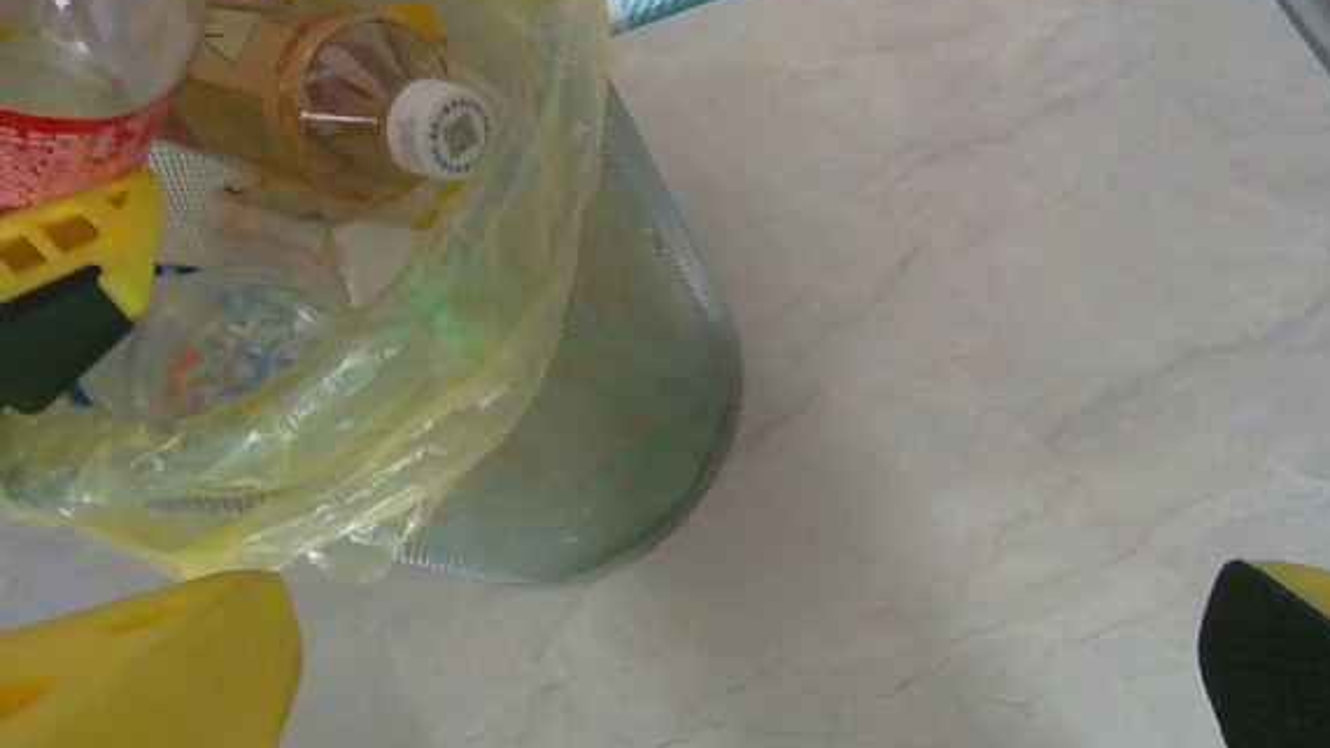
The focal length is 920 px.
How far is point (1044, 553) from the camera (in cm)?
42.1
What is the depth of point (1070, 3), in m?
0.56
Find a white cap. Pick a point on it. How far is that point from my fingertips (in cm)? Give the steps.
Where the fingertips would meet: pixel (749, 614), depth ≈ 9.3 cm
White cap: pixel (436, 131), depth ≈ 28.2 cm
Forward = object depth - fingertip depth = 28.2 - 9.3 = 18.9 cm
Right of the fingertips ≈ -9.3 cm
Down from the fingertips ≈ -7.7 cm
Straight-line distance = √(forward² + right² + down²) = √(18.9² + (-9.3)² + (-7.7)²) = 22.4 cm
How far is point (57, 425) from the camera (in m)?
0.24
